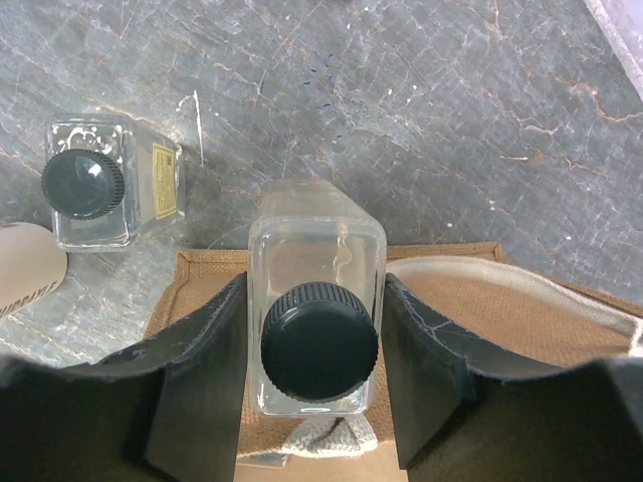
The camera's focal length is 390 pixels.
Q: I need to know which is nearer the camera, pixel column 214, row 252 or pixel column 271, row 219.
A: I'd say pixel column 271, row 219.
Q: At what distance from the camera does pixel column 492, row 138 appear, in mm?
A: 415mm or so.
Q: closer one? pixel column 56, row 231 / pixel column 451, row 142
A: Should be pixel column 56, row 231.
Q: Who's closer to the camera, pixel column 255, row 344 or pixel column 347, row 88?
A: Going with pixel column 255, row 344.
